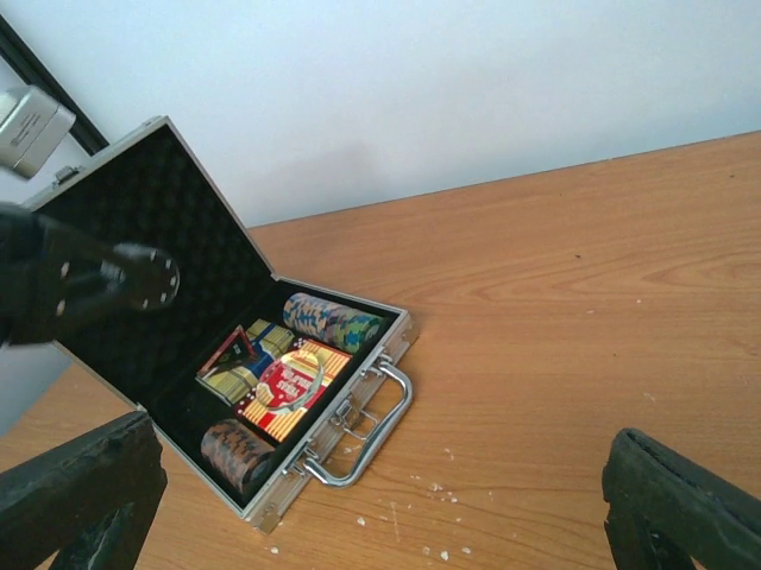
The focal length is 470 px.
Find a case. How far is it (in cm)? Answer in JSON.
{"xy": [144, 190], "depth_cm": 43.4}
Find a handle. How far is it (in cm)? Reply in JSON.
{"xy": [373, 439], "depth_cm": 35.4}
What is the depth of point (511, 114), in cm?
53.2
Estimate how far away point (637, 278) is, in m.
0.370
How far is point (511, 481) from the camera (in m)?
0.294
